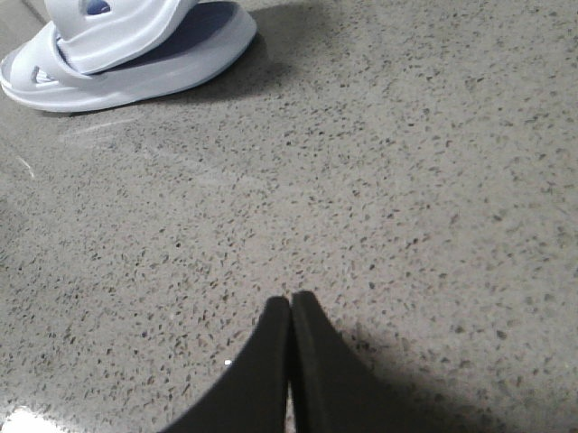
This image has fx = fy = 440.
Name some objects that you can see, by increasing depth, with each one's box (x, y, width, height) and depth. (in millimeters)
1. white plastic object: [45, 0, 153, 74], 263 mm
2. white plastic object: [0, 2, 256, 110], 267 mm

